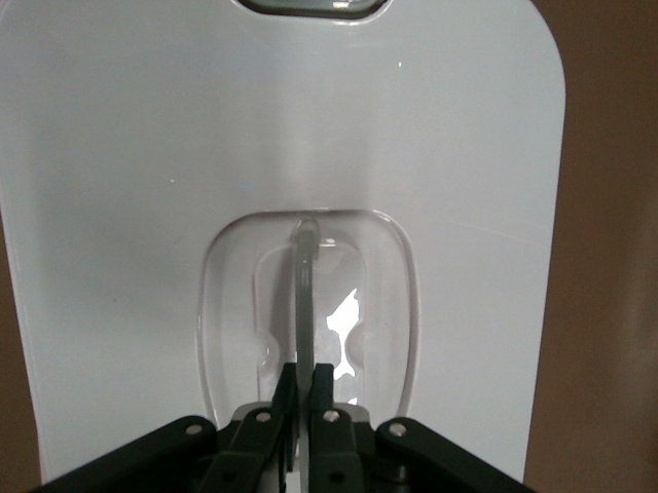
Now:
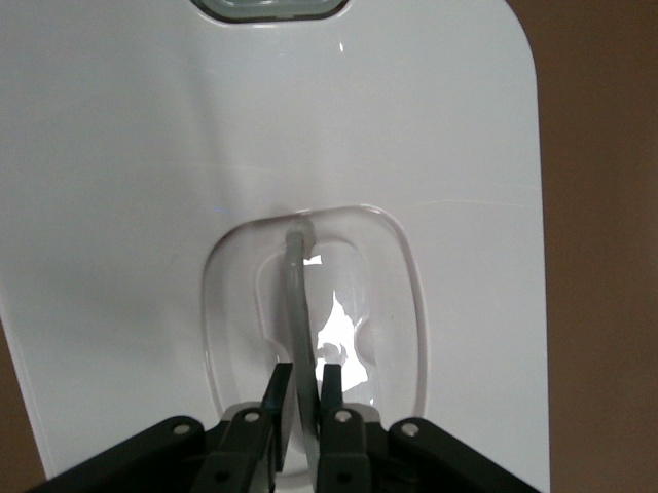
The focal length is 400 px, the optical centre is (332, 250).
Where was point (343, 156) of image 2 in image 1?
[362, 160]
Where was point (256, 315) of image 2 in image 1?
[253, 306]
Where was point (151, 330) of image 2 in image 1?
[148, 305]
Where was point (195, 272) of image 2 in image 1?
[200, 255]
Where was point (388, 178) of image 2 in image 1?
[402, 188]
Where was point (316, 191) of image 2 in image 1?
[330, 191]
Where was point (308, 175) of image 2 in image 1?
[325, 174]
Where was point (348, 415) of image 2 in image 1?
on the gripper
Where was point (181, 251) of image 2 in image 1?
[188, 231]
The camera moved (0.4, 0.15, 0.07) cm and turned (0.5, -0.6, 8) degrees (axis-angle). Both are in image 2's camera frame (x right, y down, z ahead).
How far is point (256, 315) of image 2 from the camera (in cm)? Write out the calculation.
Same point in image 1: (253, 306)
Lens distortion: small
Without the rotation = (253, 306) rotated by (-0.5, 0.6, -8) degrees = (266, 320)
Parallax in x = 266 − 256 = 10 px
Pixels from centre = 266 − 332 = -66 px
Depth = (focal length × move right − pixels from centre × move ahead) ÷ parallax = (400 × 0.4 − (-66) × 0.07) ÷ 10 = (160 − (-4.62)) ÷ 10 = 164.62 ÷ 10 = 16.5 cm
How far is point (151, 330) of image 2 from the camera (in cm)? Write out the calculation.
Same point in image 1: (148, 305)
Lens distortion: small
Without the rotation = (148, 305) rotated by (-0.5, 0.6, -8) degrees = (162, 333)
Parallax in x = 162 − 151 = 11 px
Pixels from centre = 162 − 332 = -170 px
Depth = (focal length × move right − pixels from centre × move ahead) ÷ parallax = (400 × 0.4 − (-170) × 0.07) ÷ 11 = (160 − (-11.9)) ÷ 11 = 171.9 ÷ 11 = 15.6 cm
